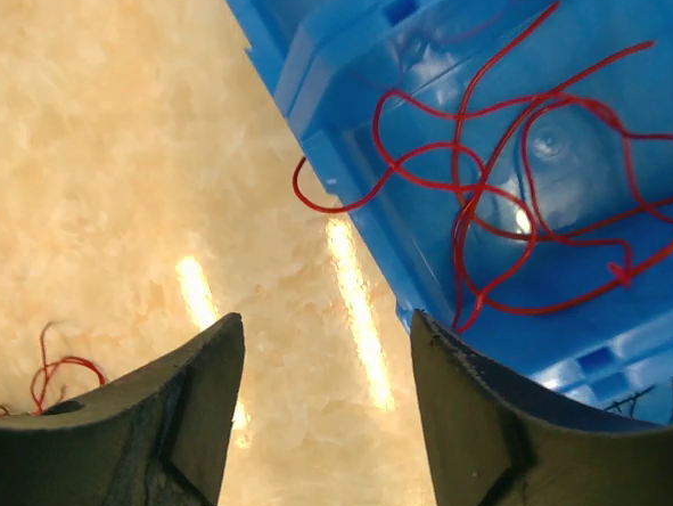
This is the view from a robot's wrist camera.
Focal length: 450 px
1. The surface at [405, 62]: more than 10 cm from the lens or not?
yes
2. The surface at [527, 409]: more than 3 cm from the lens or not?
yes
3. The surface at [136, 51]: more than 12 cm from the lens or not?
yes
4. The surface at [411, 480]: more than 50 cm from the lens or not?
no
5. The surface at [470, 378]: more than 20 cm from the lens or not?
no
